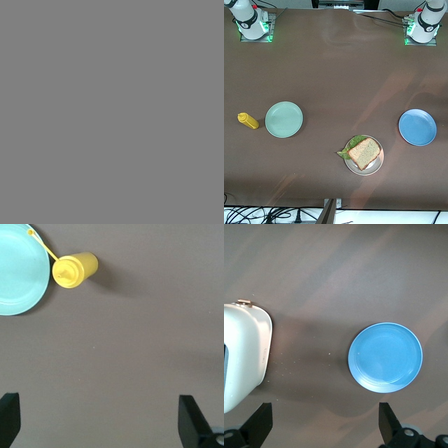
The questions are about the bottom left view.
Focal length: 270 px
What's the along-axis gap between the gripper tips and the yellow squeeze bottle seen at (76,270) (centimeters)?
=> Approximately 24.3 cm
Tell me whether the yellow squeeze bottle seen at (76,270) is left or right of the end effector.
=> Left
